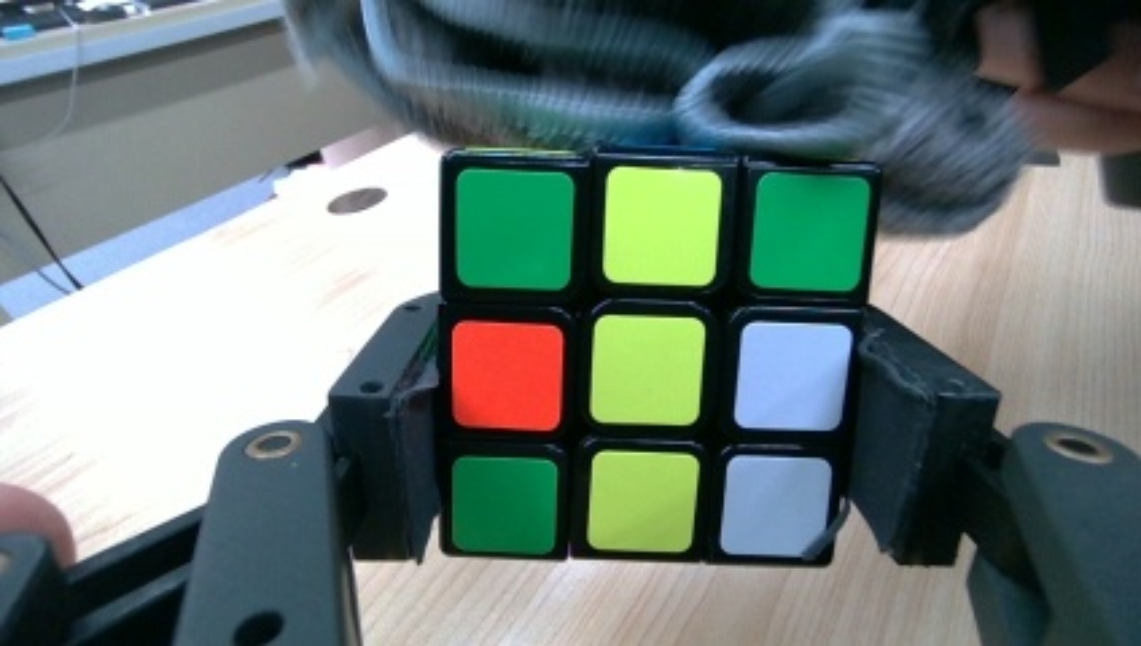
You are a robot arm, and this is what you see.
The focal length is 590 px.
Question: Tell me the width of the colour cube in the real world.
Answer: 6.0 centimetres

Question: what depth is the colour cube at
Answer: 8.4 centimetres

